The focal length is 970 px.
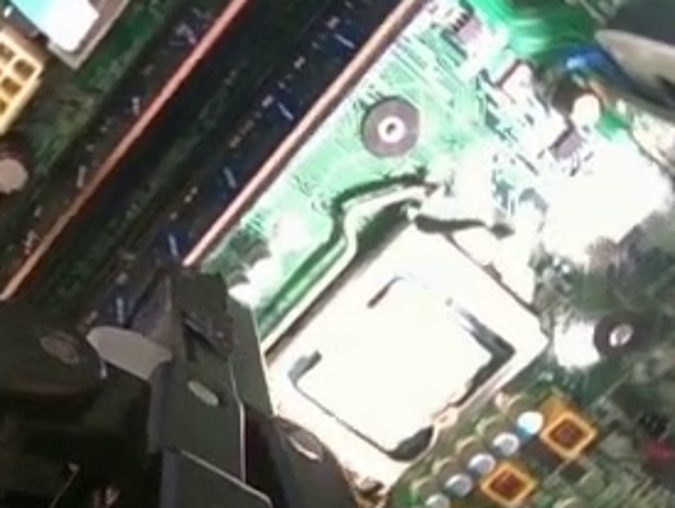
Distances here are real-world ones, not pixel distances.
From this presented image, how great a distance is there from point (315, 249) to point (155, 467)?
11.8 cm

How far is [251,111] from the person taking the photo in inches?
7.37

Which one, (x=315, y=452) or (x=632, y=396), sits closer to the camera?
(x=315, y=452)

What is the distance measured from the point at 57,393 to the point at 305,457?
1.43 inches

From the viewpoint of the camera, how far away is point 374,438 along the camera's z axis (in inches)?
9.01

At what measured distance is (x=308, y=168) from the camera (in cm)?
20.4

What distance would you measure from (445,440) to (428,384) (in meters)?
0.02

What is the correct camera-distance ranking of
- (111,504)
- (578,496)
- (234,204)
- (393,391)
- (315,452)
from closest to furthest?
(111,504) → (315,452) → (234,204) → (393,391) → (578,496)

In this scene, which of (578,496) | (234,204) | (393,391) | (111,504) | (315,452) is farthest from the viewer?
(578,496)

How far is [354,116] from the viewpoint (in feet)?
0.66

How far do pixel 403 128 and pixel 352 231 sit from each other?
0.075 ft

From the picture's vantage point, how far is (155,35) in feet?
0.61

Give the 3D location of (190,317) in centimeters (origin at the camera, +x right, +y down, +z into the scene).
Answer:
(-2.2, 0.9, 14.2)

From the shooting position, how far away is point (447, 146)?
0.686 ft

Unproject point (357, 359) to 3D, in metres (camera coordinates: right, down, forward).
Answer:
(0.004, 0.024, 0.219)

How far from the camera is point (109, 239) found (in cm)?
19.6

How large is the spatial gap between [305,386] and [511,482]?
0.06 m

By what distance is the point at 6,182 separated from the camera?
179 mm

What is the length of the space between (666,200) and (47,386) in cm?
16.0

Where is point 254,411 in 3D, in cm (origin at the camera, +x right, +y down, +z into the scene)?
(-1.1, 2.2, 13.2)

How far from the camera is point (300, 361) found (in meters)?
0.22

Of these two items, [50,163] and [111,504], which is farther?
[50,163]

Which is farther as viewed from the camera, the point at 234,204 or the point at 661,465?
the point at 661,465
